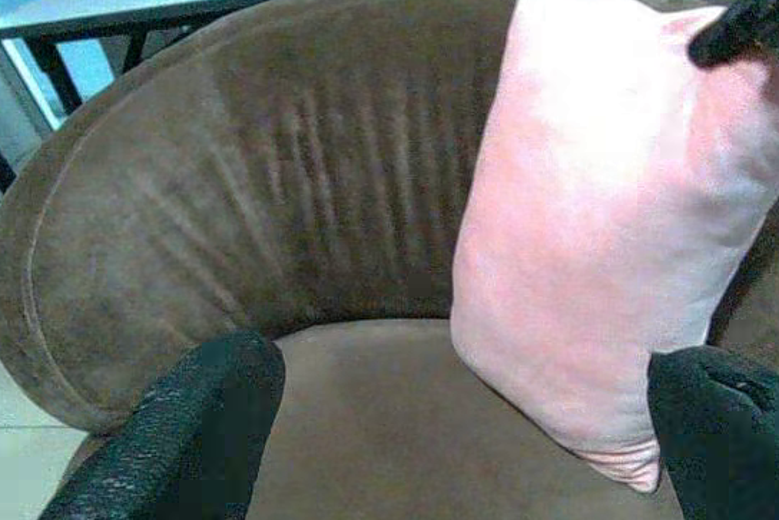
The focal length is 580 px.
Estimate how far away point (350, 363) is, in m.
0.682
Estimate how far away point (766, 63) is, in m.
0.342
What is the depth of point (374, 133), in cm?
63.5
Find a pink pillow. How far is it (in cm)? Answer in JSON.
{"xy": [632, 169], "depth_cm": 40.4}
